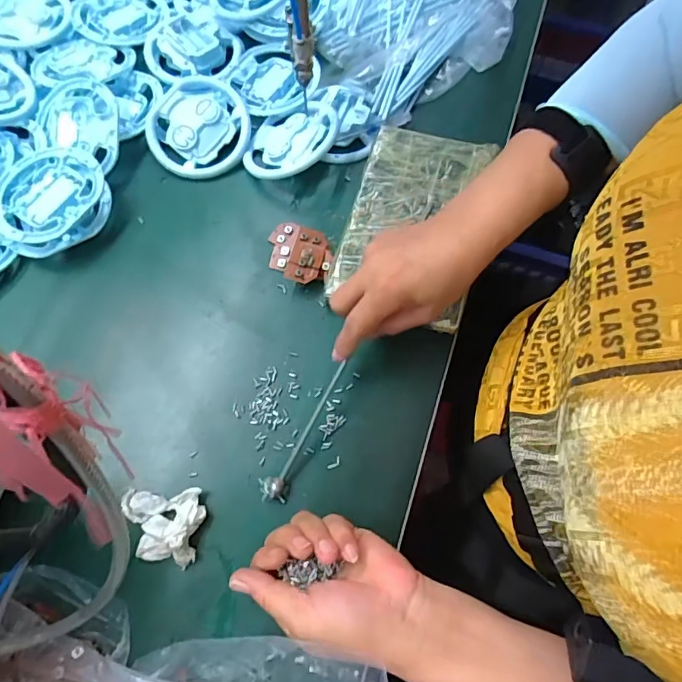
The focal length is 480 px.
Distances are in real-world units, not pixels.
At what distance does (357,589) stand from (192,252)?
0.332 metres

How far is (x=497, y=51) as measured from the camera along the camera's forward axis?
57.8 centimetres

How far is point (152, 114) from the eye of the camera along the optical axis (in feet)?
1.647

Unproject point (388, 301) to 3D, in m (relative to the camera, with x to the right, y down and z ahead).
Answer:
(0.033, -0.028, 0.340)

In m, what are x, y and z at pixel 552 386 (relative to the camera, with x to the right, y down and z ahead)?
(0.145, 0.031, 0.331)

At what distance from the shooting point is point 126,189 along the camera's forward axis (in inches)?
19.60

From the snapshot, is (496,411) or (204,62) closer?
(496,411)

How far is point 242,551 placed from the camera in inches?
14.66

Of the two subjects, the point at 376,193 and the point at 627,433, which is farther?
the point at 376,193

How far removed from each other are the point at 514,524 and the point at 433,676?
13.4cm

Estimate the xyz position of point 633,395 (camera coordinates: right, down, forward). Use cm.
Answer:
(13.4, 2.5, 22.1)

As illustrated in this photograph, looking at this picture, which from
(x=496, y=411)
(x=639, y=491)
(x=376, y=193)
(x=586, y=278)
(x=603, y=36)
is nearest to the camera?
(x=639, y=491)

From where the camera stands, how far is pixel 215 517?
1.263 feet

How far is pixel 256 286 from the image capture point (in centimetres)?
45.6

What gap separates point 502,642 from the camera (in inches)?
11.31

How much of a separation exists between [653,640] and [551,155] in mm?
289

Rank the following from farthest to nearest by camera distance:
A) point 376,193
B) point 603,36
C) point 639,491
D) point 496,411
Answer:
point 603,36, point 376,193, point 496,411, point 639,491

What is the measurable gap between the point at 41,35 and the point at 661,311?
67.4 centimetres

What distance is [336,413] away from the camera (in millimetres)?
409

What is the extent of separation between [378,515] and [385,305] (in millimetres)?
166

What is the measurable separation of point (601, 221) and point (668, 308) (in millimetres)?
58

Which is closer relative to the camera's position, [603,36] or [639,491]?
[639,491]

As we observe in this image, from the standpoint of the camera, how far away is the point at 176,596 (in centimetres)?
35.8
